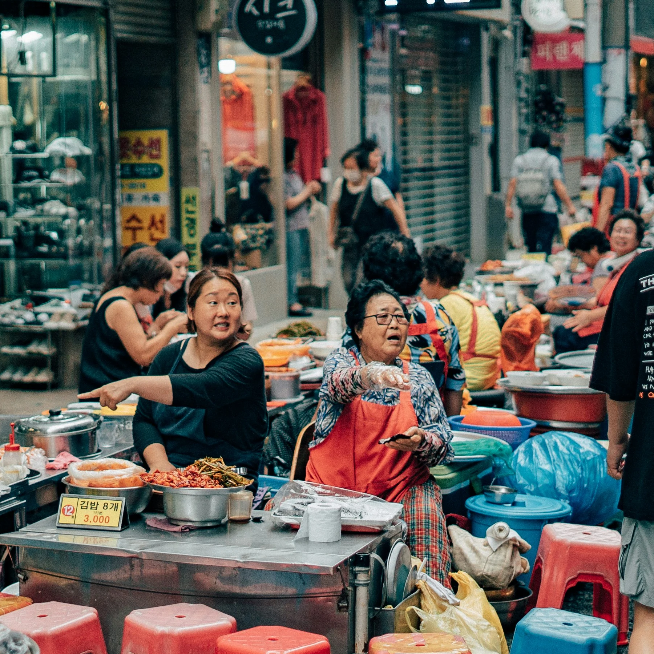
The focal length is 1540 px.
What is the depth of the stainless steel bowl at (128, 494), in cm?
635.5
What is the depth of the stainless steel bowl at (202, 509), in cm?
618.0
